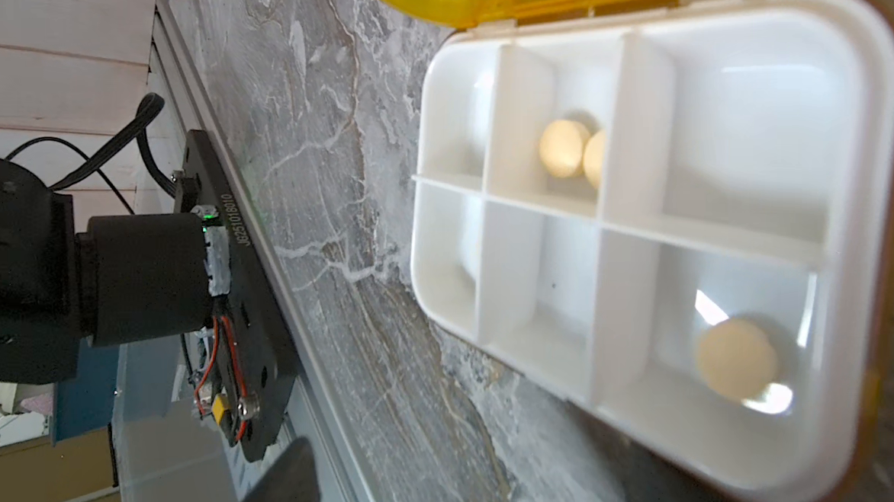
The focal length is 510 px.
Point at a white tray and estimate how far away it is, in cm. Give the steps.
Position in the image: (745, 97)
Opposite edges: (619, 428), (674, 9)
Apparent size = √((674 − 619)² + (428 − 9)²) = 423 px
True size ≈ 6.4 cm
Distance = focal length × true size / apparent size = 510 × 6.4 / 423 = 7.7 cm
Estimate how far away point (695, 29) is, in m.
0.08
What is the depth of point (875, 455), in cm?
7.2
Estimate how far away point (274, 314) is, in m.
0.23
